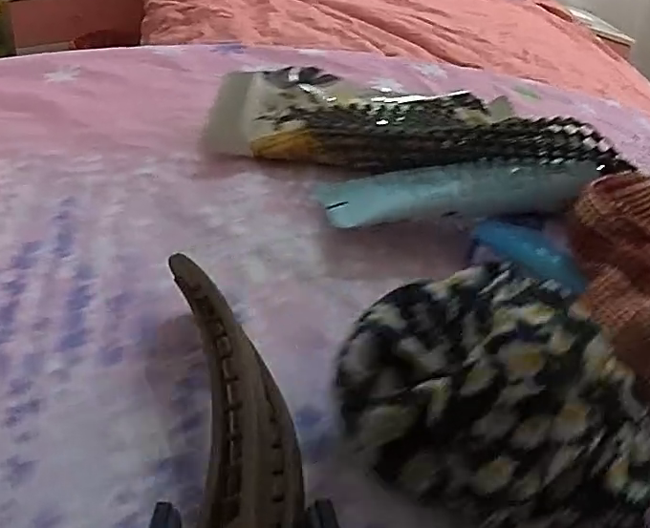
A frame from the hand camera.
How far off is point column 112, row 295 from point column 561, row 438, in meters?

0.133 meters.

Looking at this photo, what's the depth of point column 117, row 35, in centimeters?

163.9 centimeters.

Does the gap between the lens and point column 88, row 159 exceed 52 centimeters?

No.

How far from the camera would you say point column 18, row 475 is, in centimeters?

12.0 centimeters.

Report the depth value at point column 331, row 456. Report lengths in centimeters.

14.0 centimeters.

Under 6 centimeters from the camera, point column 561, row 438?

No.

